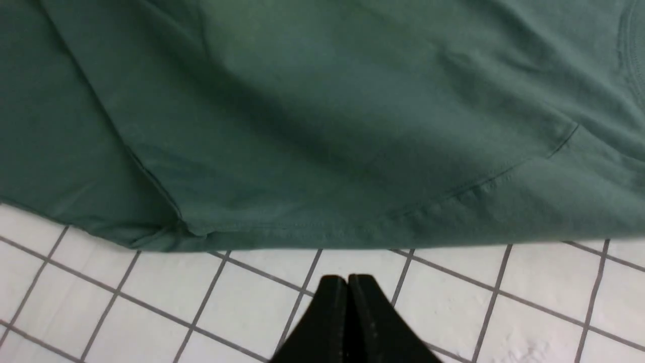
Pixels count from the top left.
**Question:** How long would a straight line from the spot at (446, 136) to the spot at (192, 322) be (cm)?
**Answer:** Approximately 18.5 cm

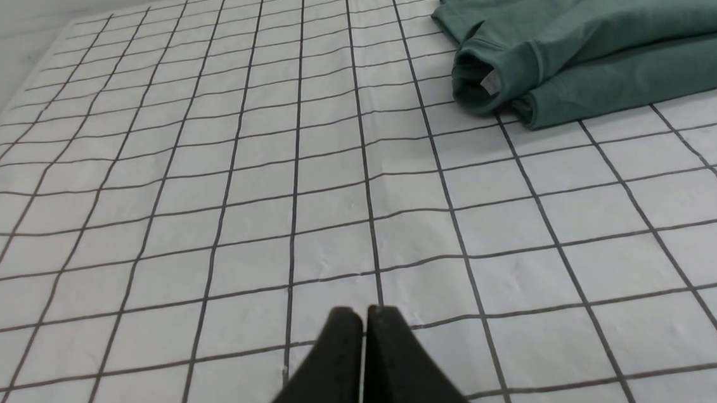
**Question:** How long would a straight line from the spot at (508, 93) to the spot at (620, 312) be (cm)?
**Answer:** Approximately 15.9 cm

